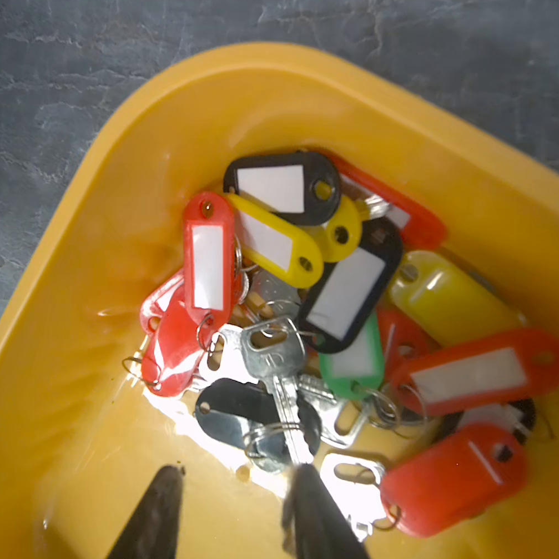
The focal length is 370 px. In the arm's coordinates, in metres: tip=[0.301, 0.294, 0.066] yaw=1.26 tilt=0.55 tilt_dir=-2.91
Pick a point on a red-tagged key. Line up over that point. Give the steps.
Red-tagged key: at (508, 366)
Going straight down, the gripper lands at: (277, 407)
Offset right in the picture ≈ 0.072 m
Offset up in the picture ≈ 0.022 m
Picture right, in the arm's axes = (cos(yaw), sin(yaw)) = (cos(1.26), sin(1.26)) = (0.306, 0.952)
Picture up, in the arm's axes = (-sin(yaw), cos(yaw)) = (-0.952, 0.306)
Move = offset right × picture right + offset up × picture up = 0.072 × (0.306, 0.952) + 0.022 × (-0.952, 0.306) = (0.001, 0.075) m
Goal = tip + move = (0.301, 0.294) + (0.001, 0.075) = (0.302, 0.369) m
Distance to move = √(0.001² + 0.075²) = 0.075 m
Already lined up (within 0.02 m)? 0.075 ≥ 0.02, so no
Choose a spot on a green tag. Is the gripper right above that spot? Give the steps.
Green tag: at (353, 366)
Going straight down, the gripper lands at: (277, 407)
Offset right in the picture ≈ 0.027 m
Offset up in the picture ≈ 0.017 m
Picture right, in the arm's axes = (cos(yaw), sin(yaw)) = (cos(1.26), sin(1.26)) = (0.306, 0.952)
Picture up, in the arm's axes = (-sin(yaw), cos(yaw)) = (-0.952, 0.306)
Move = offset right × picture right + offset up × picture up = 0.027 × (0.306, 0.952) + 0.017 × (-0.952, 0.306) = (-0.008, 0.031) m
Goal = tip + move = (0.301, 0.294) + (-0.008, 0.031) = (0.293, 0.325) m
Distance to move = √((-0.008)² + 0.031²) = 0.032 m
Lined up (within 0.02 m)? 0.032 ≥ 0.02, so no
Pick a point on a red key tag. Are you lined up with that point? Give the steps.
Red key tag: at (471, 470)
Going straight down, the gripper lands at: (277, 407)
Offset right in the picture ≈ 0.065 m
Offset up in the picture ≈ -0.012 m
Picture right, in the arm's axes = (cos(yaw), sin(yaw)) = (cos(1.26), sin(1.26)) = (0.306, 0.952)
Picture up, in the arm's axes = (-sin(yaw), cos(yaw)) = (-0.952, 0.306)
Move = offset right × picture right + offset up × picture up = 0.065 × (0.306, 0.952) + (-0.012) × (-0.952, 0.306) = (0.031, 0.058) m
Goal = tip + move = (0.301, 0.294) + (0.031, 0.058) = (0.332, 0.352) m
Distance to move = √(0.031² + 0.058²) = 0.066 m
Lined up (within 0.02 m)? 0.066 ≥ 0.02, so no
